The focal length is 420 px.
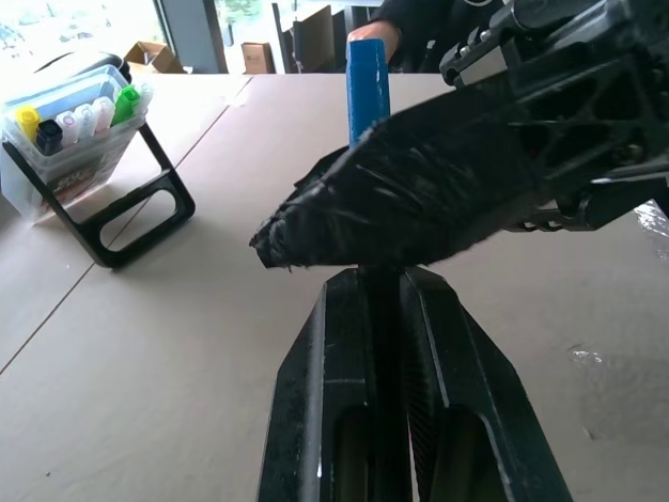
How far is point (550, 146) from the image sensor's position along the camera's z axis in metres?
0.08

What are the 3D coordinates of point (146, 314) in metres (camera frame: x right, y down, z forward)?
(-0.113, 0.038, 0.251)

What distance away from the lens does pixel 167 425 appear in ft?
0.64

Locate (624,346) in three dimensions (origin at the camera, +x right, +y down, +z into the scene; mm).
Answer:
(144, 48, 204)

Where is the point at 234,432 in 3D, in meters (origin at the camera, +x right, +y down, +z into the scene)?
(-0.045, 0.083, 0.189)

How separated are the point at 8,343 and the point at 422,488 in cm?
27.1

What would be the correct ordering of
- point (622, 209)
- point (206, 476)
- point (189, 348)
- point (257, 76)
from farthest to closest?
point (257, 76), point (189, 348), point (206, 476), point (622, 209)

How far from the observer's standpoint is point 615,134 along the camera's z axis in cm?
8.3

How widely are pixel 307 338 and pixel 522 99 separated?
5.8 centimetres

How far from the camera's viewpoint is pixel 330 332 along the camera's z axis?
6.9 centimetres

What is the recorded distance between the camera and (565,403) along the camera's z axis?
0.614 ft

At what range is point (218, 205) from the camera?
324 millimetres

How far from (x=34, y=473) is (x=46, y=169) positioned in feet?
0.55

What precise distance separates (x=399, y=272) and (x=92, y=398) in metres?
0.20

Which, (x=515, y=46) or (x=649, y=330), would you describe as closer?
(x=515, y=46)

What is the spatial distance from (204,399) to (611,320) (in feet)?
0.70

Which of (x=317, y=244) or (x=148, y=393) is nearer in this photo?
(x=317, y=244)

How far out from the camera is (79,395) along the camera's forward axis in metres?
0.21

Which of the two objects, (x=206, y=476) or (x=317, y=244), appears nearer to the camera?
(x=317, y=244)

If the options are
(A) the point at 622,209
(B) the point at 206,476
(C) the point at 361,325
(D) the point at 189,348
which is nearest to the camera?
(C) the point at 361,325

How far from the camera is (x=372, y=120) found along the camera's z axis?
0.09m

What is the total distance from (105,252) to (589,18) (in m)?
0.28

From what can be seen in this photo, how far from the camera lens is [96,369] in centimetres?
22.1
